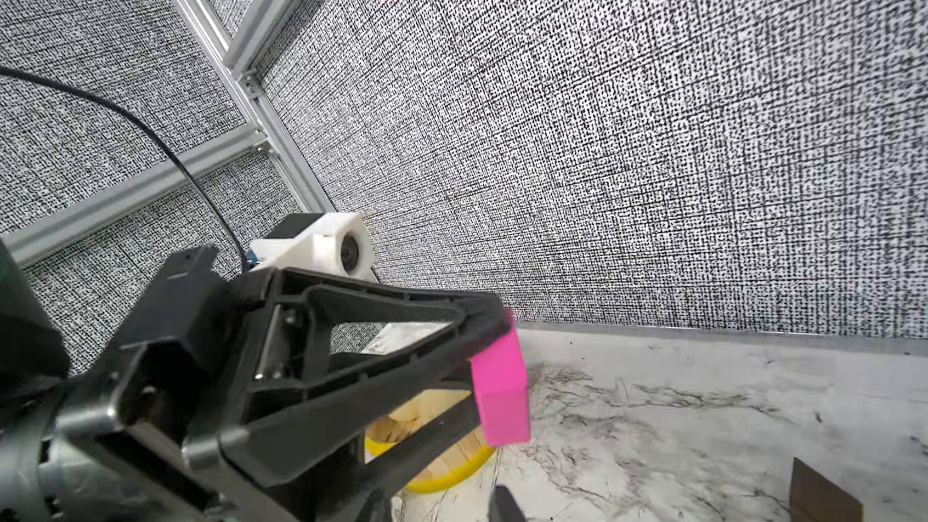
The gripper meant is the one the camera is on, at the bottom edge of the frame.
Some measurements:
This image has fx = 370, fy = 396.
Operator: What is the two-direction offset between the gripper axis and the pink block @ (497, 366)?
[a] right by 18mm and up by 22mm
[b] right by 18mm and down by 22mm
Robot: a
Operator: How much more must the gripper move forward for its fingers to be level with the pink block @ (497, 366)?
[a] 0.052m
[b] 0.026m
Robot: b
